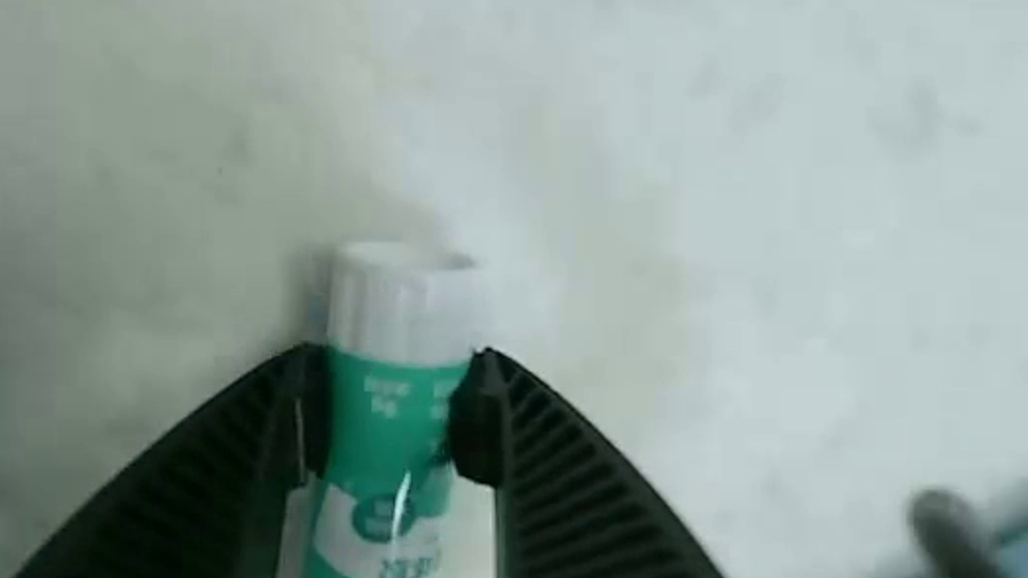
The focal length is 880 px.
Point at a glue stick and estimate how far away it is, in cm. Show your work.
Pixel: (405, 301)
Edges: (318, 485), (447, 499)
Size in the image = √((447 - 318)² + (499 - 485)²) = 130 px
True size ≈ 2.0 cm
Depth = focal length · true size / size in the image = 880 · 2.0 / 130 = 13.5 cm
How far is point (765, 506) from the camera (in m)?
0.154
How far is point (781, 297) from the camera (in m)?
0.144
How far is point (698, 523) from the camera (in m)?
0.156
